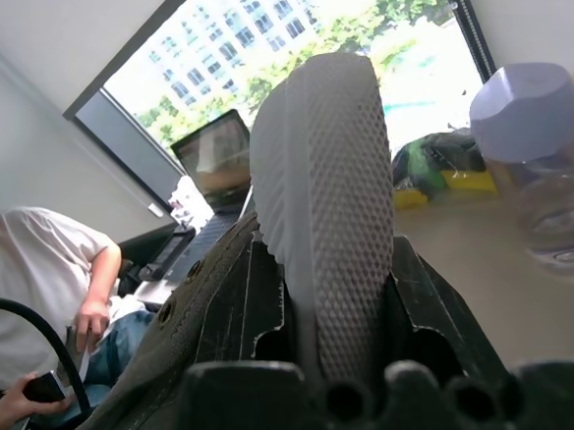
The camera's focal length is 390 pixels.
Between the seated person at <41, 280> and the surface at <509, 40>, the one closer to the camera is the surface at <509, 40>.
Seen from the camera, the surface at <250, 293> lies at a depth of 66 mm.
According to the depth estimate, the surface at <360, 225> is 66 mm from the camera.
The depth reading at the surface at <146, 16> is 887 mm.
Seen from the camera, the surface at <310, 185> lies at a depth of 66 mm.
